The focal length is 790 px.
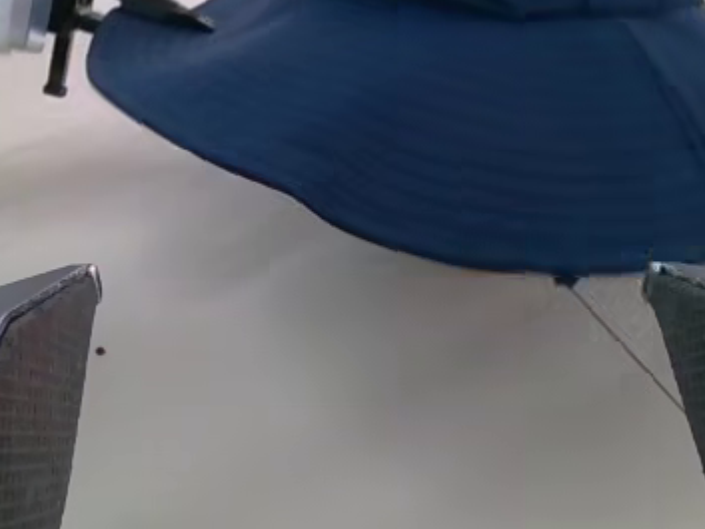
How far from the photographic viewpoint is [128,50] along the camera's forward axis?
38.7cm

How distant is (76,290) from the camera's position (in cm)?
8.8

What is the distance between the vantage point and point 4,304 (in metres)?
0.07

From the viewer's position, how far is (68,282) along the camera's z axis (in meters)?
0.09

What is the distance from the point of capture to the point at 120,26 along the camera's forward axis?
402 mm

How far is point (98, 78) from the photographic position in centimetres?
36.0

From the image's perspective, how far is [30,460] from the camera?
0.07 metres

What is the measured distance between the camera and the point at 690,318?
99mm
